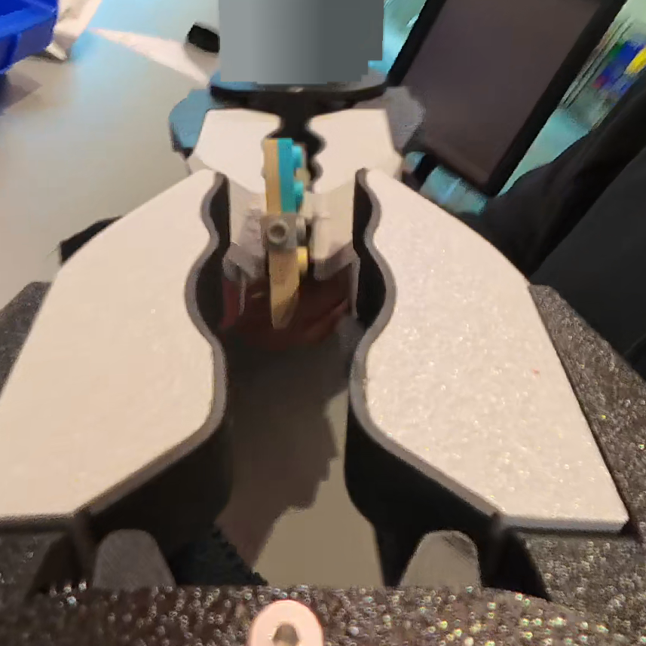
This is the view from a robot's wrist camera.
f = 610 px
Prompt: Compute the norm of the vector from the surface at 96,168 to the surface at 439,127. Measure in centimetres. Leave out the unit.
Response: 64.0

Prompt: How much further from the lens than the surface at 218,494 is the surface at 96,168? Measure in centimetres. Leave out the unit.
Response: 26.9

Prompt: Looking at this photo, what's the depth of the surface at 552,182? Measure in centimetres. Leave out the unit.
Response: 41.8

